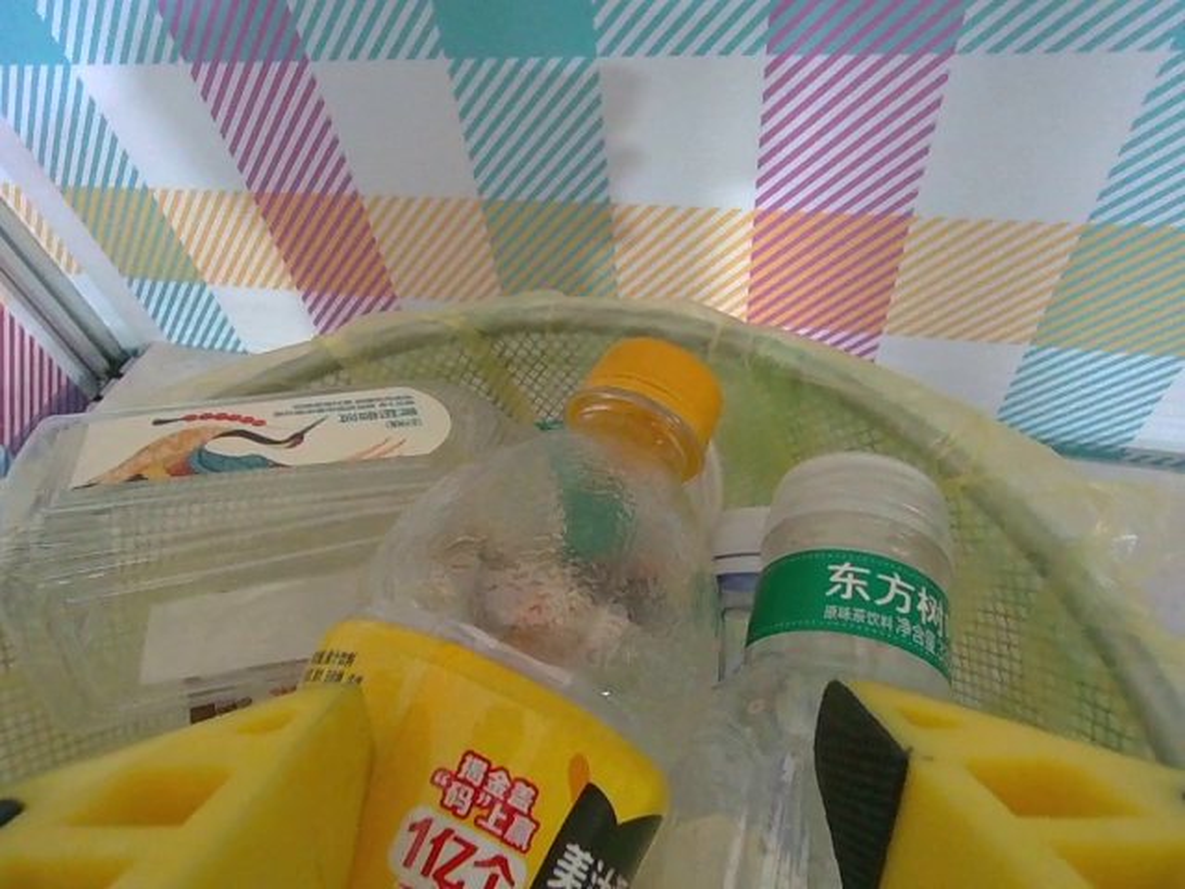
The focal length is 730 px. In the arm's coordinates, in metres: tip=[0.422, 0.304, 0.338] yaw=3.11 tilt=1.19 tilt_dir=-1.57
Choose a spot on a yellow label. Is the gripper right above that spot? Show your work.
Yellow label: at (504, 732)
Spot straight below the gripper: (601, 744)
Error right in the image ≈ -0.013 m
Error up in the image ≈ 0.001 m
Image right, in the arm's axes = (cos(yaw), sin(yaw)) = (cos(3.11), sin(3.11)) = (-1.000, 0.032)
Image up, in the arm's axes = (-sin(yaw), cos(yaw)) = (-0.032, -1.000)
Move = error right * image right + error up * image up = -0.013 * (-1.000, 0.032) + 0.001 * (-0.032, -1.000) = (0.013, -0.001) m
Goal = tip + move = (0.422, 0.304) + (0.013, -0.001) = (0.435, 0.303) m
Length of the move = sqrt(0.013^2 + (-0.001)^2) = 0.013 m
Lined up (within 0.02 m)? 0.013 < 0.02, so yes
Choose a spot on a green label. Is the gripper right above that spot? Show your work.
Green label: at (856, 593)
Spot straight below the gripper: (601, 744)
Error right in the image ≈ 0.047 m
Error up in the image ≈ 0.035 m
Image right, in the arm's axes = (cos(yaw), sin(yaw)) = (cos(3.11), sin(3.11)) = (-1.000, 0.032)
Image up, in the arm's axes = (-sin(yaw), cos(yaw)) = (-0.032, -1.000)
Move = error right * image right + error up * image up = 0.047 * (-1.000, 0.032) + 0.035 * (-0.032, -1.000) = (-0.048, -0.033) m
Goal = tip + move = (0.422, 0.304) + (-0.048, -0.033) = (0.374, 0.271) m
Length of the move = sqrt((-0.048)^2 + (-0.033)^2) = 0.058 m
Lined up (within 0.02 m)? 0.058 >= 0.02, so no
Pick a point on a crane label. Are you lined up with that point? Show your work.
Crane label: at (260, 445)
Spot straight below the gripper: (601, 744)
Error right in the image ≈ -0.075 m
Error up in the image ≈ 0.071 m
Image right, in the arm's axes = (cos(yaw), sin(yaw)) = (cos(3.11), sin(3.11)) = (-1.000, 0.032)
Image up, in the arm's axes = (-sin(yaw), cos(yaw)) = (-0.032, -1.000)
Move = error right * image right + error up * image up = -0.075 * (-1.000, 0.032) + 0.071 * (-0.032, -1.000) = (0.073, -0.073) m
Goal = tip + move = (0.422, 0.304) + (0.073, -0.073) = (0.495, 0.231) m
Length of the move = sqrt(0.073^2 + (-0.073)^2) = 0.103 m
Lined up (within 0.02 m)? 0.103 >= 0.02, so no
